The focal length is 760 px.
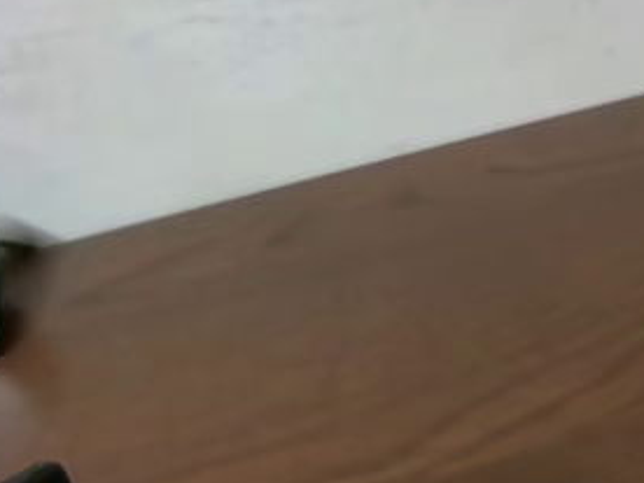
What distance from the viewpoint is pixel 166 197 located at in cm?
62.6

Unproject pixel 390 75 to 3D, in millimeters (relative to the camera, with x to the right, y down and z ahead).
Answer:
(56, -131, 598)

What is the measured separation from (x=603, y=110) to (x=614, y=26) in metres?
0.070

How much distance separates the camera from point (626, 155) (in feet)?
1.777

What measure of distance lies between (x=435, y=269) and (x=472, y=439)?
0.152m

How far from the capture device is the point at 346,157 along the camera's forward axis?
2.054 ft

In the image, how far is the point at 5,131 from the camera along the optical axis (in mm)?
589

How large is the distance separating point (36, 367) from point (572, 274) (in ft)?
1.070

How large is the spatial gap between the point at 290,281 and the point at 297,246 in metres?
0.046

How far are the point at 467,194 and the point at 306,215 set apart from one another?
0.122 meters

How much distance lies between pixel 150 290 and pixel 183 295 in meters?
0.030

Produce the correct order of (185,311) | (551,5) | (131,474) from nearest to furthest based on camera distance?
(131,474), (185,311), (551,5)

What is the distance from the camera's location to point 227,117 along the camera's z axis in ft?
1.971

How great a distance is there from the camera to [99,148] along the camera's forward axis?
23.73 inches

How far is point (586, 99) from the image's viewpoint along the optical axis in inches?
24.62

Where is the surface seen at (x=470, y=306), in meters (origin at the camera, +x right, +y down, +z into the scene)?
(0.085, 0.037, 0.426)

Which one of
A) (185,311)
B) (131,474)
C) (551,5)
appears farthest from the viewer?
(551,5)

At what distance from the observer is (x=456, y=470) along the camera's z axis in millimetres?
323

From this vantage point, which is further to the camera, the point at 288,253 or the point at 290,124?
the point at 290,124

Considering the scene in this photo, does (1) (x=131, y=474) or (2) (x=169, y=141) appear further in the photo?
(2) (x=169, y=141)

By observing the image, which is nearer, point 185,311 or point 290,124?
point 185,311

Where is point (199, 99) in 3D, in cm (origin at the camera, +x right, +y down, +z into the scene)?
(-8.9, -10.7, 59.2)

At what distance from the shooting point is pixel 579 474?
11.88 inches
